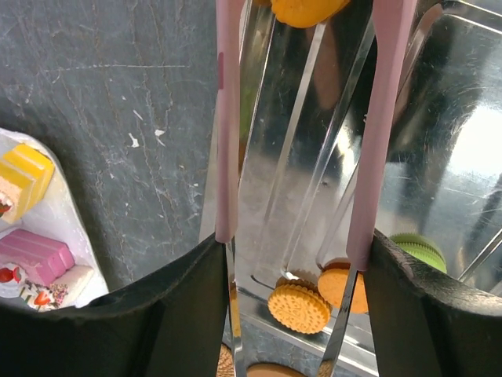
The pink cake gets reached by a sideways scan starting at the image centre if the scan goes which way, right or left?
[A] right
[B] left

[B]

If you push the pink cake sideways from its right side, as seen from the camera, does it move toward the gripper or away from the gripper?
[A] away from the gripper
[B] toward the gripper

[A]

